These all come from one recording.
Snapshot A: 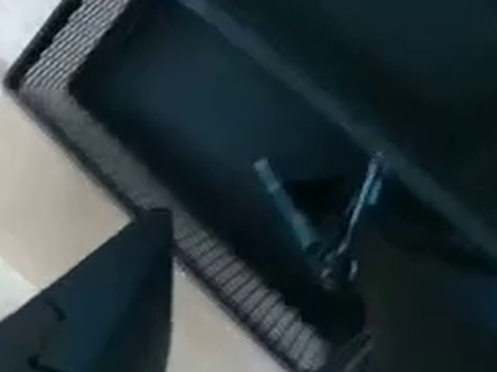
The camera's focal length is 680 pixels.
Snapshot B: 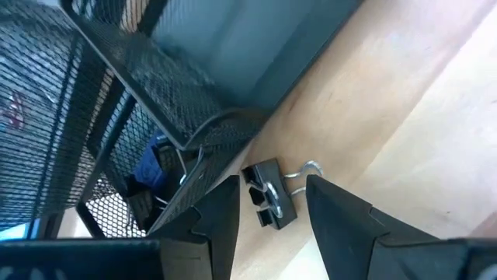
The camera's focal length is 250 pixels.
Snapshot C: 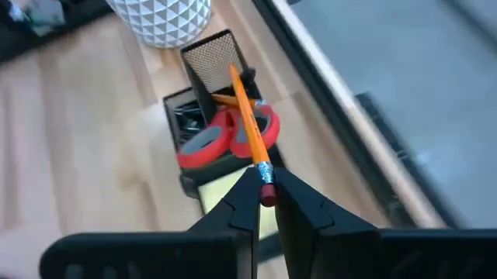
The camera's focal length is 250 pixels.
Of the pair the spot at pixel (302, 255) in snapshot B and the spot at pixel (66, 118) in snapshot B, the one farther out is the spot at pixel (66, 118) in snapshot B.
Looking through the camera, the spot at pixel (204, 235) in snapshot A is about 17.2 cm away.
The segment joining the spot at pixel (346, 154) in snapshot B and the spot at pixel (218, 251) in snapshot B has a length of 7.6 cm.
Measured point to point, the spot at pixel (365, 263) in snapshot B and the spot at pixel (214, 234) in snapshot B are 3.8 cm apart.
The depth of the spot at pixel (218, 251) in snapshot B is 6.7 cm.
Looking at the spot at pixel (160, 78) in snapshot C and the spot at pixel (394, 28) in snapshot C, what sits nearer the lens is the spot at pixel (160, 78) in snapshot C.
